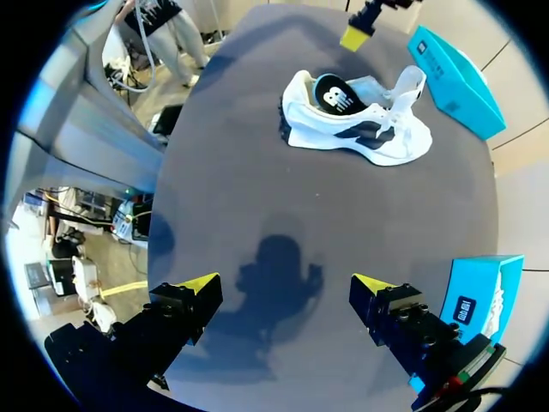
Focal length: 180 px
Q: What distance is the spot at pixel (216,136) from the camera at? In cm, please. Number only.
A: 30
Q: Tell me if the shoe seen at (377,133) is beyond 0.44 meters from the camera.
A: No
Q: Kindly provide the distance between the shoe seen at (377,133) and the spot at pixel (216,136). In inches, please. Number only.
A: 11
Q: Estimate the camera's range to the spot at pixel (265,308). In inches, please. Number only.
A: 10
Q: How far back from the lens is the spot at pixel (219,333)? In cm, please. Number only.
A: 26
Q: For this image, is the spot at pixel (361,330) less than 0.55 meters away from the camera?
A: Yes
